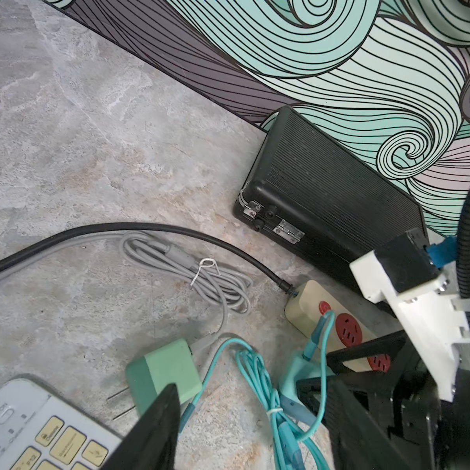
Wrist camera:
Should a planner that only sees the left half of the picture be able to grasp the beige power strip?
[A] no
[B] yes
[A] no
Name the side of the beige power strip where the green charger isn't, left or right.
[A] left
[B] right
[B] right
With only the camera's flash as light, would the green charger receive less flash light than the beige power strip?
[A] no
[B] yes
[A] no
Adding atmospheric haze in post, where far objects fade toward gray, which of the beige power strip or the green charger would fade more toward gray?
[A] the beige power strip
[B] the green charger
[A] the beige power strip
